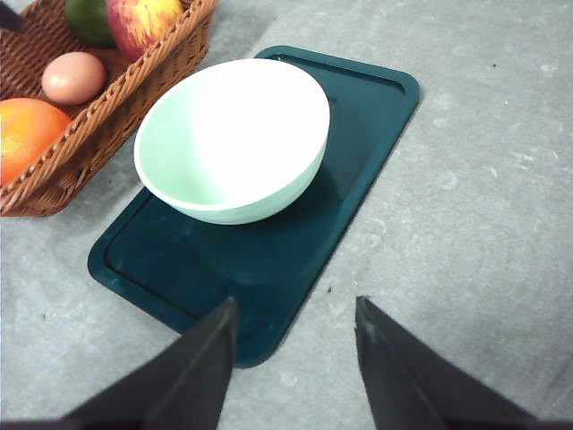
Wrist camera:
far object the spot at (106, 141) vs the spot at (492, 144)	spot at (106, 141)
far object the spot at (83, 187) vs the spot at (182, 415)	spot at (83, 187)
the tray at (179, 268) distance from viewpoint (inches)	11.3
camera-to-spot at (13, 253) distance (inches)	12.8
